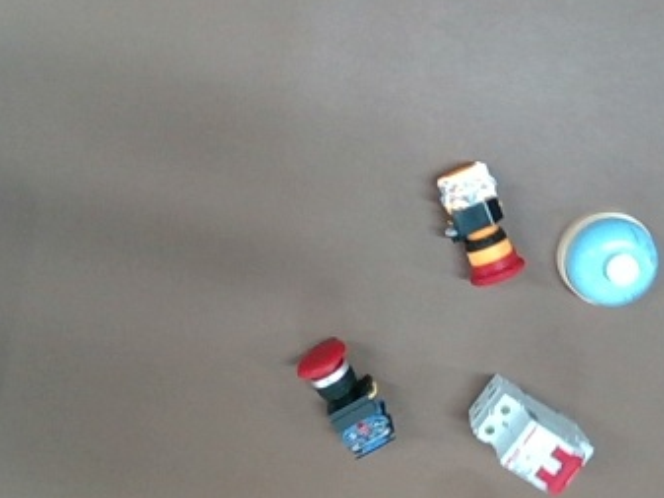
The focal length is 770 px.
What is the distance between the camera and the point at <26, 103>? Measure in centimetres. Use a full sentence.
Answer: The point at <26, 103> appears at a camera distance of 51.0cm.
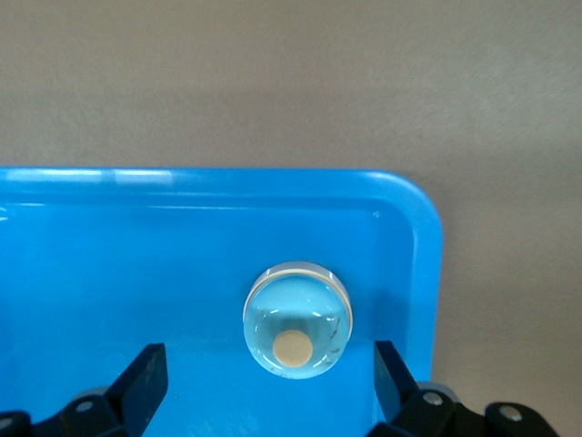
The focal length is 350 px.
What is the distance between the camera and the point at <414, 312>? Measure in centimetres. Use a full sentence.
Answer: The point at <414, 312> appears at a camera distance of 17.9cm.
